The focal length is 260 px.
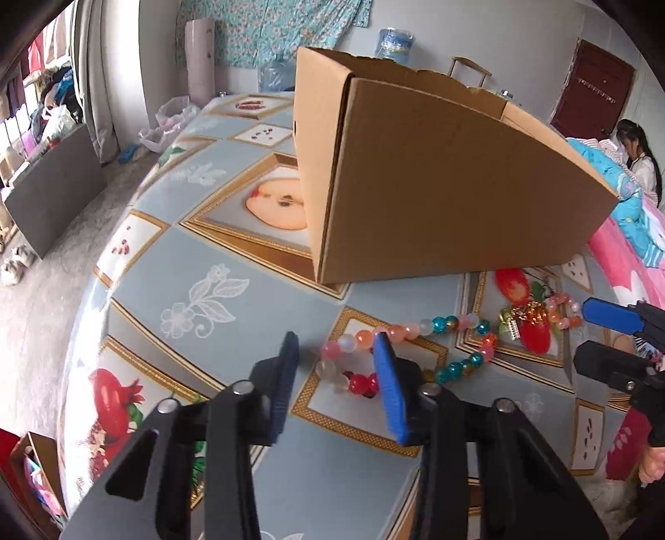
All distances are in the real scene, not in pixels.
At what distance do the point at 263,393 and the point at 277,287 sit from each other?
7.8 centimetres

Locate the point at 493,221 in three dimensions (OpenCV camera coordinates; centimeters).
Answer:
(9.1, -3.3, 12.1)

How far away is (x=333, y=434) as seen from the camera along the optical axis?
10.3cm

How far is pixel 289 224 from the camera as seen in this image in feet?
0.58

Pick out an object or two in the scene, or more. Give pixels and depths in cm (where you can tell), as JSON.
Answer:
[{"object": "grey cabinet", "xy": [50, 191]}, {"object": "fruit-patterned tablecloth", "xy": [215, 291], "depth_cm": 13.7}, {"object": "open cardboard box", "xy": [436, 182], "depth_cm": 9.5}]

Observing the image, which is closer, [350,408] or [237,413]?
[237,413]

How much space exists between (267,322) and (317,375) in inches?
1.51

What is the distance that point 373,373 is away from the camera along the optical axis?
12.2 centimetres

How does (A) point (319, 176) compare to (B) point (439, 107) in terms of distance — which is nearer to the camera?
(B) point (439, 107)

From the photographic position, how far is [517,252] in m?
0.16

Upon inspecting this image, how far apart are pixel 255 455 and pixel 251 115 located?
15.49 inches

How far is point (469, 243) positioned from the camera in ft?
0.45

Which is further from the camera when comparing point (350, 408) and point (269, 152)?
point (269, 152)

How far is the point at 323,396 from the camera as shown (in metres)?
0.11

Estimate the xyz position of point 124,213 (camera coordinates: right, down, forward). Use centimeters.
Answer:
(-18.8, -6.0, 16.7)

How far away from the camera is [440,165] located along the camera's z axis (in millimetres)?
87

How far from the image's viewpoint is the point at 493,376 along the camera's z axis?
12.6 centimetres

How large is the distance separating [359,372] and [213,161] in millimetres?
233
